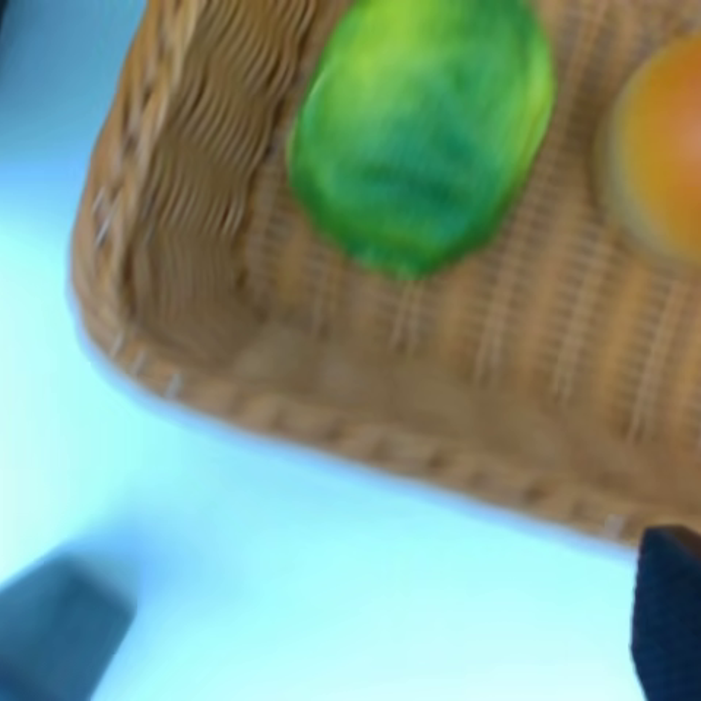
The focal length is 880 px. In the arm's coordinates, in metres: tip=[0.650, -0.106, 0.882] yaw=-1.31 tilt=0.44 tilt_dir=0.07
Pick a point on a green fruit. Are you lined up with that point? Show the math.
Green fruit: at (418, 132)
Going straight down, the gripper lands at: (245, 472)
Error right in the picture ≈ 0.040 m
Error up in the picture ≈ 0.090 m
Picture right, in the arm's axes = (cos(yaw), sin(yaw)) = (cos(-1.31), sin(-1.31)) = (0.258, -0.966)
Picture up, in the arm's axes = (-sin(yaw), cos(yaw)) = (0.966, 0.258)
Move = error right × picture right + error up × picture up = 0.040 × (0.258, -0.966) + 0.090 × (0.966, 0.258) = (0.097, -0.015) m
Goal = tip + move = (0.650, -0.106) + (0.097, -0.015) = (0.747, -0.121) m
Distance to move = √(0.097² + (-0.015)²) = 0.098 m
Lined up (within 0.02 m)? 0.098 ≥ 0.02, so no
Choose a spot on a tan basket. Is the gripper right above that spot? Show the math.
Tan basket: at (558, 380)
Going straight down, the gripper lands at: (245, 472)
Error right in the picture ≈ 0.095 m
Error up in the picture ≈ 0.029 m
Picture right, in the arm's axes = (cos(yaw), sin(yaw)) = (cos(-1.31), sin(-1.31)) = (0.258, -0.966)
Picture up, in the arm's axes = (-sin(yaw), cos(yaw)) = (0.966, 0.258)
Move = error right × picture right + error up × picture up = 0.095 × (0.258, -0.966) + 0.029 × (0.966, 0.258) = (0.053, -0.084) m
Goal = tip + move = (0.650, -0.106) + (0.053, -0.084) = (0.703, -0.190) m
Distance to move = √(0.053² + (-0.084)²) = 0.099 m
Lined up (within 0.02 m)? 0.099 ≥ 0.02, so no
